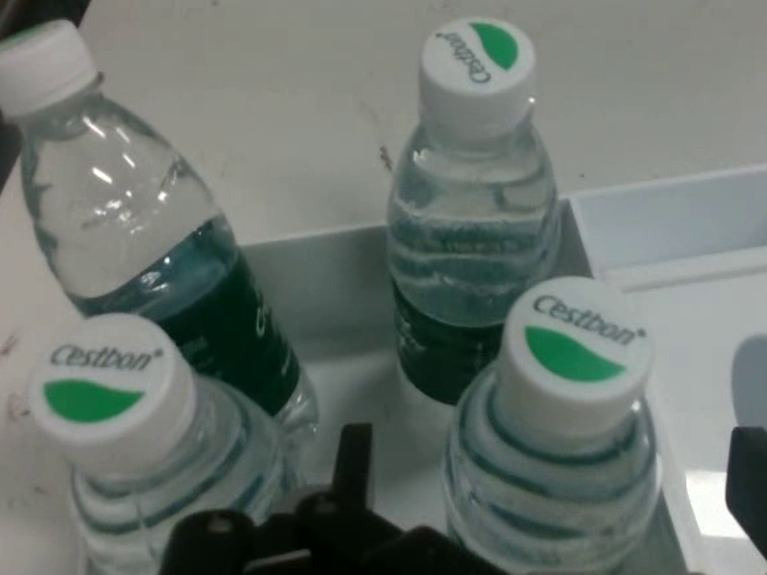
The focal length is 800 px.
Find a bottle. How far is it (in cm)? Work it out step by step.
Location: (472, 204)
Edge pixels: (388, 212), (557, 212)
Apparent span = 557 − 388 = 169 px
Real span ≈ 5.6 cm
Depth = focal length × real span / apparent span = 800 × 5.6 / 169 = 26.5 cm
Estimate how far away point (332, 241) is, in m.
0.336
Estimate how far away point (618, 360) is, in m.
0.167
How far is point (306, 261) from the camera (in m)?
0.342
